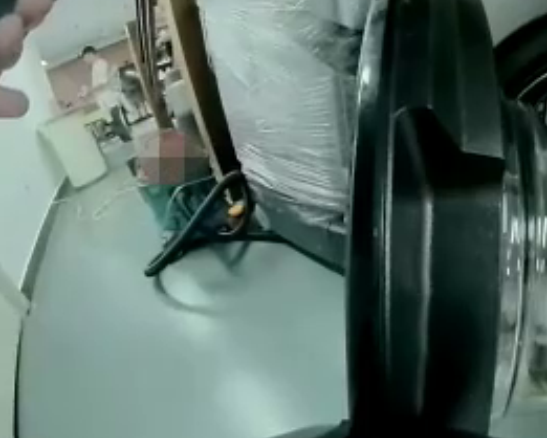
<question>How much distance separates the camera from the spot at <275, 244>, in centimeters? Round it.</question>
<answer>Roughly 127 centimeters.</answer>
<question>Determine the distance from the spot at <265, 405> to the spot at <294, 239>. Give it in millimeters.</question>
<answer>They're about 575 millimeters apart.</answer>
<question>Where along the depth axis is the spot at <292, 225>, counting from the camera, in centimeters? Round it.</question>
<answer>The camera is 108 centimeters from the spot at <292, 225>.</answer>
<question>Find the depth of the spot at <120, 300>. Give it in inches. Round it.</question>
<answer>About 51 inches from the camera.</answer>
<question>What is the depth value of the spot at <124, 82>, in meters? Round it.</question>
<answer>About 3.69 meters from the camera.</answer>
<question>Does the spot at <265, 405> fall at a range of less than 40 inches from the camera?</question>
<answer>Yes.</answer>
